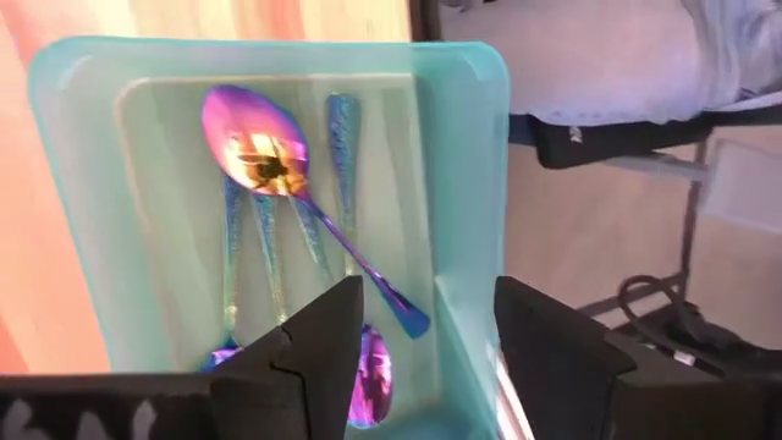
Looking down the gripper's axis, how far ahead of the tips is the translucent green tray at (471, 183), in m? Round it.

around 0.14 m

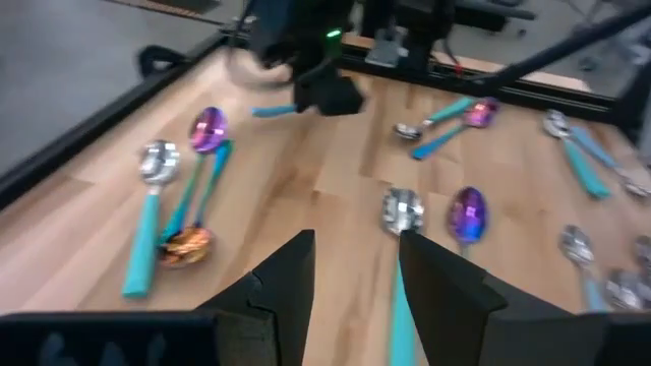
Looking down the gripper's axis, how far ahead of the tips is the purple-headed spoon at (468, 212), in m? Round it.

around 0.23 m

